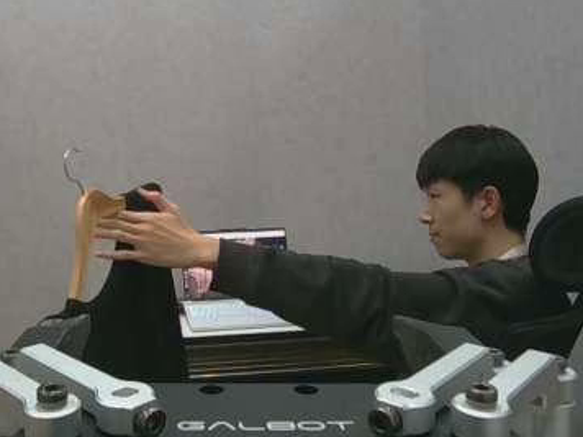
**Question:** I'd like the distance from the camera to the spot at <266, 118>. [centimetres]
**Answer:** 228.1 centimetres

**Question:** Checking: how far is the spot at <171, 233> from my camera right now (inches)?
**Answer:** 38.4 inches

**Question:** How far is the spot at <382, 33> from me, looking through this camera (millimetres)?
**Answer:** 2361 millimetres

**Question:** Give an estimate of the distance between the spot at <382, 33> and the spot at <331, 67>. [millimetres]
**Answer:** 230 millimetres

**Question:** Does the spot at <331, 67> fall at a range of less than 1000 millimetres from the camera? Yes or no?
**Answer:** no

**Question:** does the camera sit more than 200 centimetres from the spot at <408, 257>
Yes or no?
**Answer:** yes

